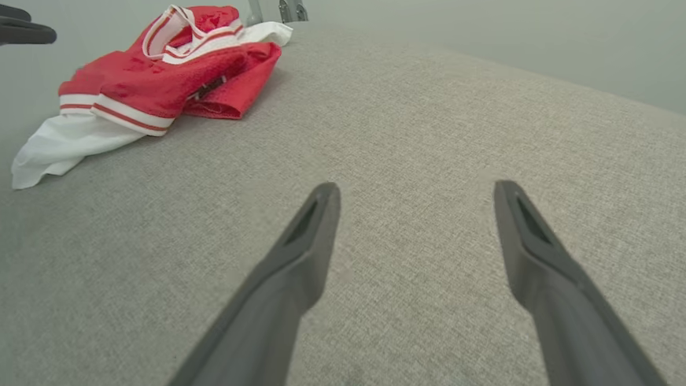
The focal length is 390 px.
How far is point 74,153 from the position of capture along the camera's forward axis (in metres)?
0.332

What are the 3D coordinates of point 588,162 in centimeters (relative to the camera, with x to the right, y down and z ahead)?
(16.5, -2.0, 24.0)

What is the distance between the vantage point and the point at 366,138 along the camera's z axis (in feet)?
0.964

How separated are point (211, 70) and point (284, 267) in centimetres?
28.3

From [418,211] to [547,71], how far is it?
0.557m

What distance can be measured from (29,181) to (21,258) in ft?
0.268

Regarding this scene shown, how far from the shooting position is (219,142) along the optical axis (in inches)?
12.68

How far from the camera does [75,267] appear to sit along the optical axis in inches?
10.32

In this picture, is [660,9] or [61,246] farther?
[660,9]

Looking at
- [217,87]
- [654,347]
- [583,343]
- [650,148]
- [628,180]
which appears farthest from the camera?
[217,87]

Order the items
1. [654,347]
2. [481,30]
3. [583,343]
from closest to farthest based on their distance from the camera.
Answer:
[583,343], [654,347], [481,30]

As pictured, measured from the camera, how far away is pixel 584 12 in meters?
0.533

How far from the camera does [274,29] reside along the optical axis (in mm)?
451

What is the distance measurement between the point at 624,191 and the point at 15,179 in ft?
1.457

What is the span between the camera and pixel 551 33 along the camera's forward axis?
58.9 centimetres

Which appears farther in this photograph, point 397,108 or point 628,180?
point 397,108

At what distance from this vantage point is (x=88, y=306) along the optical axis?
9.43 inches

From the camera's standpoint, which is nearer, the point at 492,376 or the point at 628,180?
the point at 492,376

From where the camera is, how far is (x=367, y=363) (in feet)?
0.580

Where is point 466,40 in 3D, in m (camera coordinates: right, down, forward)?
(0.240, -0.299, 0.714)

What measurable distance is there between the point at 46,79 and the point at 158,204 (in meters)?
0.599

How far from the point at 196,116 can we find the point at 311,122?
0.364ft

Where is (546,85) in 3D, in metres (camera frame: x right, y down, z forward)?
(0.194, -0.102, 0.339)
